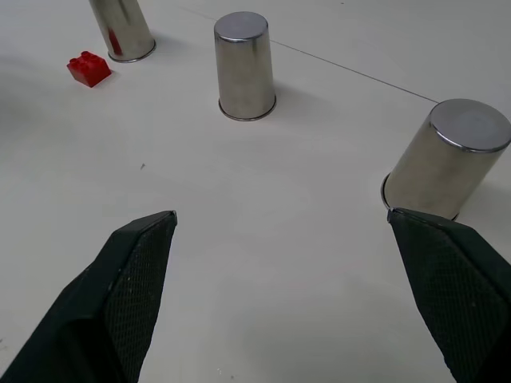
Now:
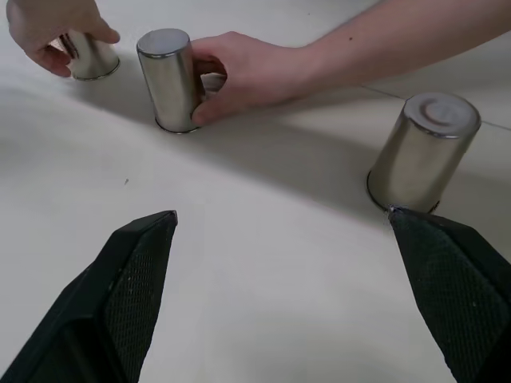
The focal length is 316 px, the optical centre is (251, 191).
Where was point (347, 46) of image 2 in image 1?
moved
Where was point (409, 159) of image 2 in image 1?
[430, 169]
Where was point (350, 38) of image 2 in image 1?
moved
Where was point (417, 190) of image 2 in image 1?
[435, 201]
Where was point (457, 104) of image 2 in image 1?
[488, 115]
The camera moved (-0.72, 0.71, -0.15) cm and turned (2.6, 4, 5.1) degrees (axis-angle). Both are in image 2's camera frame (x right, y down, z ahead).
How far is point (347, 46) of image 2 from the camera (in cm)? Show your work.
In image 1: it moved, so can't triangulate
Estimated depth ≈ 26.5 cm
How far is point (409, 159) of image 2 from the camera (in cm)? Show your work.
In image 1: (430, 169)
Lens distortion: small
Corrected for the turn = (430, 169) rotated by (-2.6, -4, -5.1) degrees = (400, 170)
Parallax in y = 170 - 159 = 11 px
Pixels from centre = 170 - 191 = -21 px
Depth = (focal length * move down - pixels from centre * move ahead) / parallax = (316 * 0.71 - (-21) * (-0.15)) / 11 = (224.36 - 3.15) / 11 = 221.21 / 11 = 20.1 cm
